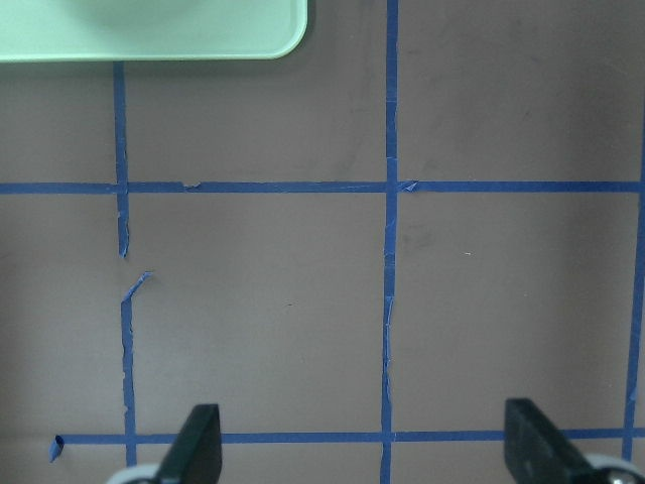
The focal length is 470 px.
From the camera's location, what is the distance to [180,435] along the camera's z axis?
12.6 centimetres

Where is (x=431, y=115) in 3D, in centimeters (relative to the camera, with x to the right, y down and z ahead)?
(9.8, -11.6, 42.5)

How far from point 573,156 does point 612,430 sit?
273mm

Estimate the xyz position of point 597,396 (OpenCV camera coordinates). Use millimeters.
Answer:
(269, 151, 459)

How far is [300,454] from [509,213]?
1.003 ft

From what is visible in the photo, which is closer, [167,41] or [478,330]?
[167,41]

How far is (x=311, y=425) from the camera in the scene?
1.488 ft

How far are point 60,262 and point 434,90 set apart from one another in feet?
1.231

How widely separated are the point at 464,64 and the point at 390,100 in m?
0.074

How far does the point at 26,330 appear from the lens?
1.422ft

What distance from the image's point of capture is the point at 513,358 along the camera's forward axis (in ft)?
1.484

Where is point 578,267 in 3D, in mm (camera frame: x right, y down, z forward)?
(243, 23, 444)

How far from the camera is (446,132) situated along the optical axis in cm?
42.8

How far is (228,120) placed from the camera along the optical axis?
1.378 feet

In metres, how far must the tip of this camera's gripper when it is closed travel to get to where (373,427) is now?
0.321

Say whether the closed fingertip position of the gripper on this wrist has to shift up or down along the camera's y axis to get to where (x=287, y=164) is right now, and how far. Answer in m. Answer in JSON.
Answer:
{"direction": "up", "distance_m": 0.129}

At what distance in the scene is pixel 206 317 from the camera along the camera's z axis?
0.438 metres

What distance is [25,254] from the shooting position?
0.426 meters

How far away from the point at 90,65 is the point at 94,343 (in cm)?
25.2

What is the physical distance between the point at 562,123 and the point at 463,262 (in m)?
0.156

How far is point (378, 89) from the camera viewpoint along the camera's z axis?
0.422m

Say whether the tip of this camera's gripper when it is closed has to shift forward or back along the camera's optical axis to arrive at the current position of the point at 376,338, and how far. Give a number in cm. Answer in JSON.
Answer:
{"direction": "forward", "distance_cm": 28.6}

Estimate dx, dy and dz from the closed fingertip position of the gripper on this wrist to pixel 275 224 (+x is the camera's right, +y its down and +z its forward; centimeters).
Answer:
(-5.7, -7.5, 27.1)

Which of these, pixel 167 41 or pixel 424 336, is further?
pixel 424 336
